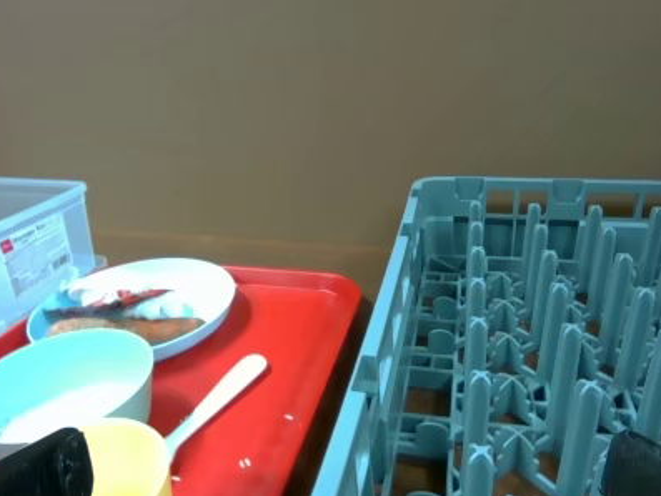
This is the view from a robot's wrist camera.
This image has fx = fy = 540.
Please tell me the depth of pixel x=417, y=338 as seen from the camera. Looks like 0.457 metres.
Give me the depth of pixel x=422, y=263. 0.530 metres or so.
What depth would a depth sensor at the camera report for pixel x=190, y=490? Roughly 0.326 metres.
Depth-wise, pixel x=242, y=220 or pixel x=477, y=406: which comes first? Pixel x=477, y=406, by the look of it.
